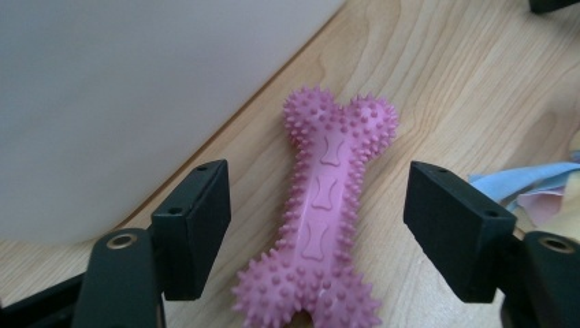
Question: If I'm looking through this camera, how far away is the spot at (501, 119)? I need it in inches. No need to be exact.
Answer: Roughly 7 inches from the viewpoint.

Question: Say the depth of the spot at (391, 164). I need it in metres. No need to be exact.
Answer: 0.16 metres or so.

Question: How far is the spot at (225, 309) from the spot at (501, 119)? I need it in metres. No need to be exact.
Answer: It's about 0.18 metres.

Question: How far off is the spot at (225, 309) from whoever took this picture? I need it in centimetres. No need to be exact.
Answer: Depth: 14 centimetres.

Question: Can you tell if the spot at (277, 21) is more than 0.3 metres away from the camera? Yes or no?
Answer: no

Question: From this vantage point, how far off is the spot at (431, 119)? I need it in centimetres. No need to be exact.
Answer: The spot at (431, 119) sits about 17 centimetres away.

